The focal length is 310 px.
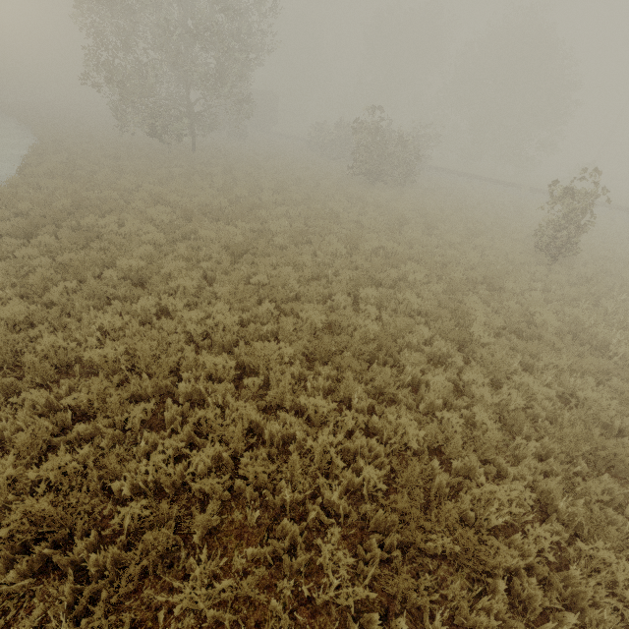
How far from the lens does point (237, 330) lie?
6.77 m

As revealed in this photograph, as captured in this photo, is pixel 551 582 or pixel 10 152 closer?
pixel 551 582

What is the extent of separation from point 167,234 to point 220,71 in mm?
16471

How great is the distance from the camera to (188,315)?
6625mm

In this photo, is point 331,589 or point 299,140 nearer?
point 331,589

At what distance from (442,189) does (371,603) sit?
25.2 metres

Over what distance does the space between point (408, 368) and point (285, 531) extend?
3.60 metres

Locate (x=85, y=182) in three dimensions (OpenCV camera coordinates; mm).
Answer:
(-9874, -5687, 13531)

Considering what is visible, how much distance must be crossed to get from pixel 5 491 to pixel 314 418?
153 inches

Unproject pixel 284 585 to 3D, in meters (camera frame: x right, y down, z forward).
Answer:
(-0.31, 2.84, 3.30)

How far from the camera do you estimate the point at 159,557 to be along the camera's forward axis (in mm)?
3451

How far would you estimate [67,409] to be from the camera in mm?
4867

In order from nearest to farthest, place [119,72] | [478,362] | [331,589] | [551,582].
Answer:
[331,589]
[551,582]
[478,362]
[119,72]

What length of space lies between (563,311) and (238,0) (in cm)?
2593

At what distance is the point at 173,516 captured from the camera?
372cm

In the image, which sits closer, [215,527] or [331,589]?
[331,589]

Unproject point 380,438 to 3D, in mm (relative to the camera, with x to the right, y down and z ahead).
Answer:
(1078, 2020, 5109)

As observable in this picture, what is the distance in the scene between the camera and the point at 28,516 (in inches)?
134

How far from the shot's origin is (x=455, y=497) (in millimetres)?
4402

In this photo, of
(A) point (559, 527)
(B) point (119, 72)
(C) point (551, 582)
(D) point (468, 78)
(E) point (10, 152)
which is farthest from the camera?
(D) point (468, 78)

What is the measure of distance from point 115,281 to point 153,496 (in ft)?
18.6

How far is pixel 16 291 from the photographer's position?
7.13 m

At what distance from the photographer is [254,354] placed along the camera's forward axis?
6.07m
